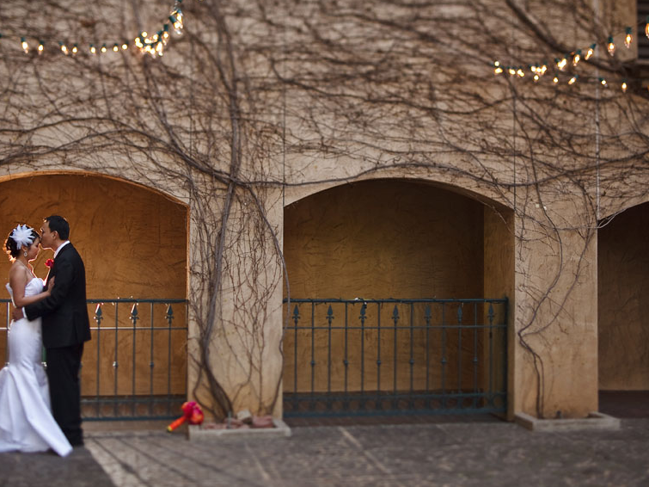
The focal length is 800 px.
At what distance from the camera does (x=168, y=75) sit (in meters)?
6.99

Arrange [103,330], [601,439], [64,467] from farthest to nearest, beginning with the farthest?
[103,330], [601,439], [64,467]

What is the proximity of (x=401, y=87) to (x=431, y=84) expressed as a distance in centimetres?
28

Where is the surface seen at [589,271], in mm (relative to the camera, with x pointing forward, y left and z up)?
(7509, -2467, -261)

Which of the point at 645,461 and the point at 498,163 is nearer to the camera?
the point at 645,461

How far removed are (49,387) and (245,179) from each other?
2368mm

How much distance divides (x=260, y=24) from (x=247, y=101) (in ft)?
2.26

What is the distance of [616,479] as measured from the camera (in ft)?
18.0

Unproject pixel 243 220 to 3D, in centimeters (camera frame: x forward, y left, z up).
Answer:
(703, 71, 20)

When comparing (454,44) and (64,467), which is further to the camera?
(454,44)

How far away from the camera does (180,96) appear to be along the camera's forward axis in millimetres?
7002

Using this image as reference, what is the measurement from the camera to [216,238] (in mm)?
6988

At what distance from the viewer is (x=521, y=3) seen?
748 cm

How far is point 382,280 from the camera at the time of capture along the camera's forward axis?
9.10 meters

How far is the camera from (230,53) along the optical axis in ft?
23.1

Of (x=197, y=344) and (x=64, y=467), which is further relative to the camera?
(x=197, y=344)

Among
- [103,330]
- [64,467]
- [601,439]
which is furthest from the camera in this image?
[103,330]

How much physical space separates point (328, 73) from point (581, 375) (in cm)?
363

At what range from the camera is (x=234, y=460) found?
576 centimetres

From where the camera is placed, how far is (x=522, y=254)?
7.43 metres

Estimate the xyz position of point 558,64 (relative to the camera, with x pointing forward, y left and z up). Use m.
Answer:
(7.46, -2.16, 1.66)

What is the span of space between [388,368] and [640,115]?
3756 mm

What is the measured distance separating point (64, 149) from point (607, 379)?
6454 millimetres
